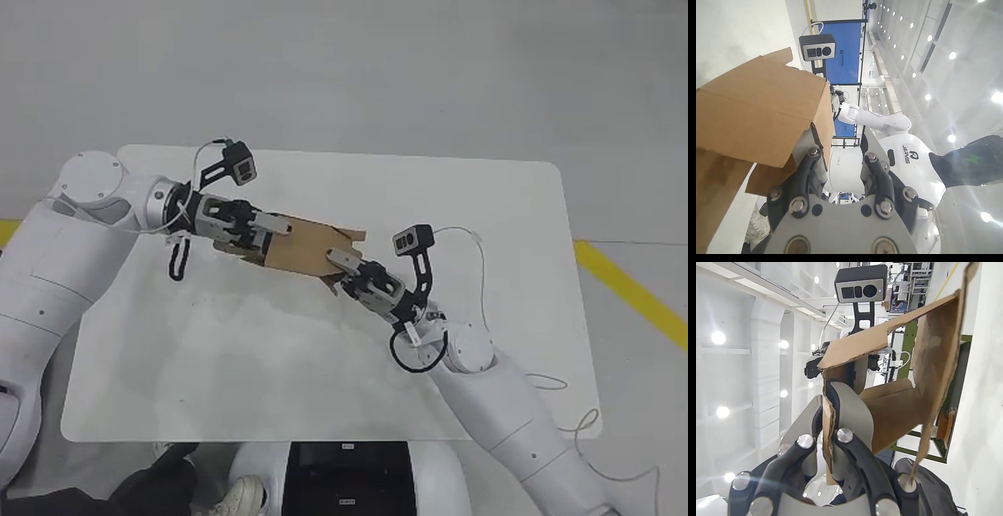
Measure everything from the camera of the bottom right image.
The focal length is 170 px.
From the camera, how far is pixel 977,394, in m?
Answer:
about 0.400 m
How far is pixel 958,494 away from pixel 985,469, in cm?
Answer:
about 13.0 cm
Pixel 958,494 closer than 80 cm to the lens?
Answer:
yes
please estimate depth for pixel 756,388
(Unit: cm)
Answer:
about 375.2 cm
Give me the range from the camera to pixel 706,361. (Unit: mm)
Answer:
about 3015 mm
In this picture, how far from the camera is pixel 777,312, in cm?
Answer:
about 395.1 cm
